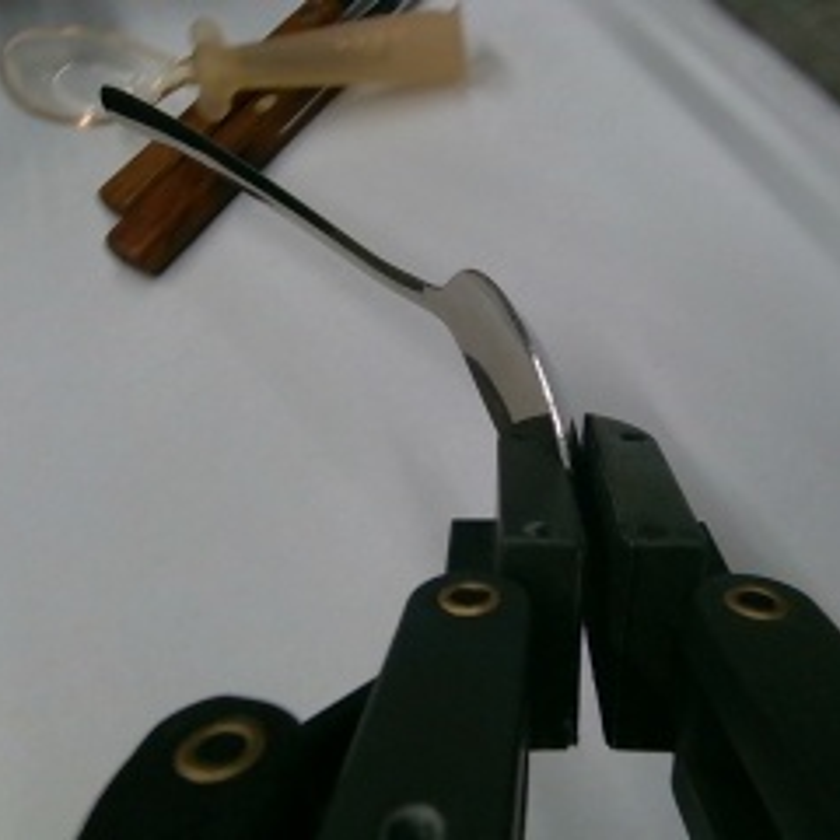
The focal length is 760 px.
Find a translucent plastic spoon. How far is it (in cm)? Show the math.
Position in the image: (393, 47)
Edges: (1, 79), (463, 57)
Size in pixels = √((463 - 1)² + (79 - 57)²) = 463 px
True size ≈ 12.6 cm
Depth = focal length · true size / size in pixels = 760 · 12.6 / 463 = 20.7 cm
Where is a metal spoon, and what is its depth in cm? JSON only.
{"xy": [512, 376], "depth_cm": 10.7}
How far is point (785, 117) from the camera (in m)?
0.191
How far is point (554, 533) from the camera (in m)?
0.076
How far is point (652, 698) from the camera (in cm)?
7.5
